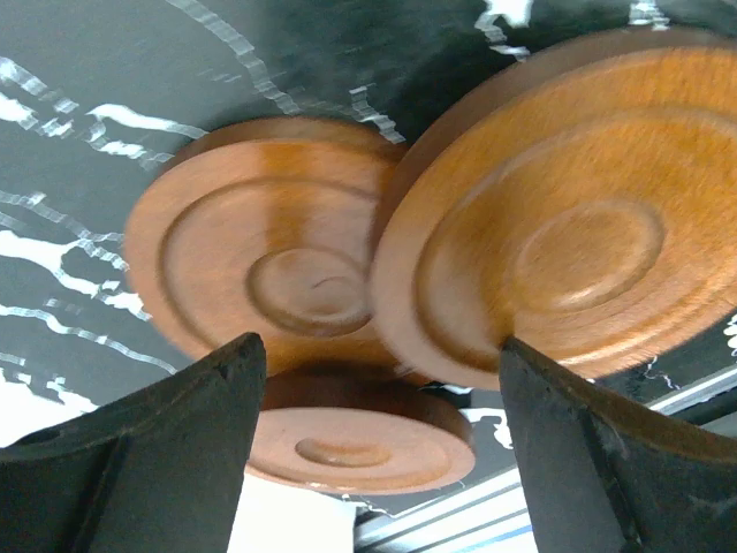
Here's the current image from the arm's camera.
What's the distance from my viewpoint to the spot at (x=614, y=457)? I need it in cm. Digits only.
7.2

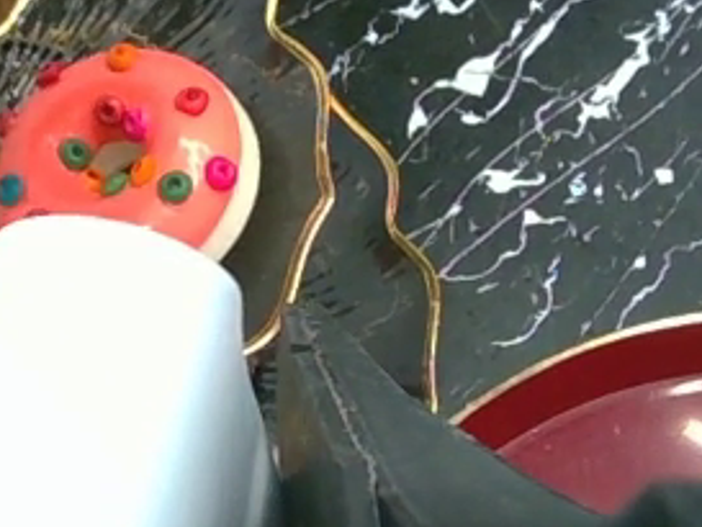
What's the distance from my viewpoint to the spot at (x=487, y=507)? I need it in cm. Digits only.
8.0

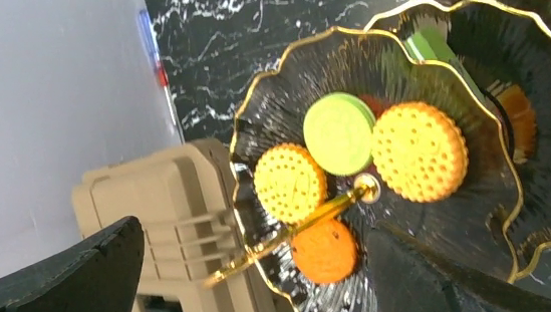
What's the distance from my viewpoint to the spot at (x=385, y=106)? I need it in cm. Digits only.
21.7

